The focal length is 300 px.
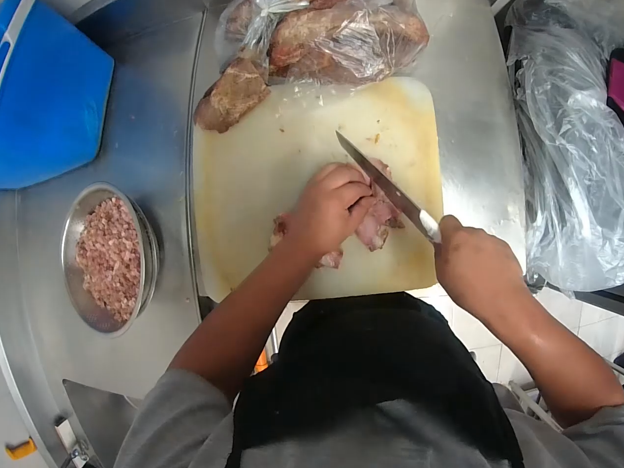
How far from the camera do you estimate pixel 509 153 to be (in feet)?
1.458

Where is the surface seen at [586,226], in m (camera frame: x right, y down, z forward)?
(0.466, -0.018, 0.361)

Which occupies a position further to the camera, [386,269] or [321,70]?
[386,269]

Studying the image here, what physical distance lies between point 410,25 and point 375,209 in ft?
0.980

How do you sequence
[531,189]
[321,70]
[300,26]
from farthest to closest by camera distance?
[531,189] → [321,70] → [300,26]

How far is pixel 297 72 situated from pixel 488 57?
374 millimetres

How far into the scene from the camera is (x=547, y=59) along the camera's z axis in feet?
1.129

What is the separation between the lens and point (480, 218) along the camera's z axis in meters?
0.453

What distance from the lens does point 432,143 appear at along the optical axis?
0.423 metres

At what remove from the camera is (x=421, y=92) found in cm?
42.2

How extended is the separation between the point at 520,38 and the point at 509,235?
40.0cm

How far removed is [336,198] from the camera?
0.359 metres

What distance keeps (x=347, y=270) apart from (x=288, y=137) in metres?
0.222

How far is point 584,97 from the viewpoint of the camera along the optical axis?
314 millimetres

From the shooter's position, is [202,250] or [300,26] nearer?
[300,26]

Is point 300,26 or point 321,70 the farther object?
point 321,70

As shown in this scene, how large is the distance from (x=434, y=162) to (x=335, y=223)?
194 millimetres

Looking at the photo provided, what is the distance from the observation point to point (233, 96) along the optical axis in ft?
1.303

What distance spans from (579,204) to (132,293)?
30.17 inches

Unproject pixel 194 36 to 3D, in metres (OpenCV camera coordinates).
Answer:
(-0.255, -0.394, 0.483)

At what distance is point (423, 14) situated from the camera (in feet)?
1.464

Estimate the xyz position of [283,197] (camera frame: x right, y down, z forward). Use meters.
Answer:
(-0.044, -0.054, 0.454)

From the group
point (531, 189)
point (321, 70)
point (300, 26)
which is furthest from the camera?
point (531, 189)
